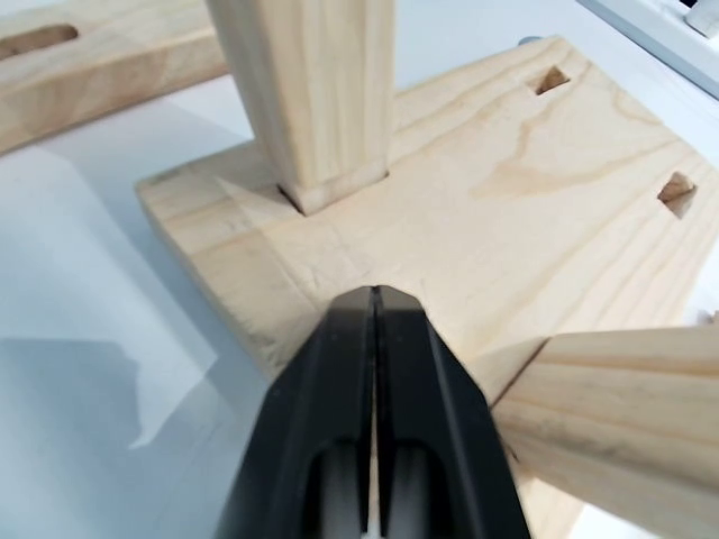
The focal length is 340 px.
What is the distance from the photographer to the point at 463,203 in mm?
126

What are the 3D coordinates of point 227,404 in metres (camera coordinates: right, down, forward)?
(-0.045, 0.039, 0.111)

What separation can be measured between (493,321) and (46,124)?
0.188 m

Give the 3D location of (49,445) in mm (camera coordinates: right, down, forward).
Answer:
(-90, 46, 97)

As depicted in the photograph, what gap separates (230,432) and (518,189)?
0.136 meters

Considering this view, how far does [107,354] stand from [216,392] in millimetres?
37

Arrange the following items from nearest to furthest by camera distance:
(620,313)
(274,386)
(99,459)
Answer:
1. (274,386)
2. (99,459)
3. (620,313)

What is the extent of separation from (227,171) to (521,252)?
10.6 centimetres

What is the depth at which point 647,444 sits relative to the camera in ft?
0.222

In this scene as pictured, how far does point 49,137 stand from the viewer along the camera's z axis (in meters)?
0.141

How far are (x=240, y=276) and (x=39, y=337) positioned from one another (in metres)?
0.071

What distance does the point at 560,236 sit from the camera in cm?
13.2

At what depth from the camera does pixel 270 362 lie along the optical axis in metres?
0.091

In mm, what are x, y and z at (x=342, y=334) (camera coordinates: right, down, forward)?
(-5, 10, 71)

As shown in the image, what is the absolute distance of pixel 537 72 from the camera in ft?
0.553

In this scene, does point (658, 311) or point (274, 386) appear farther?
point (658, 311)

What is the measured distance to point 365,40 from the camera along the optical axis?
75 millimetres

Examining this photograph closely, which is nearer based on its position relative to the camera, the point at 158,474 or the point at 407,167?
the point at 158,474

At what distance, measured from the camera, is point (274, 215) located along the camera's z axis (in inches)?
4.23

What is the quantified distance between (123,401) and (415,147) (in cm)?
13.2

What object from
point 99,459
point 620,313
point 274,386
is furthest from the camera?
point 620,313

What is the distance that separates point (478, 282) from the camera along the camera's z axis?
0.115m

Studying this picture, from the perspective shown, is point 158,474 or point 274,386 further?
point 158,474
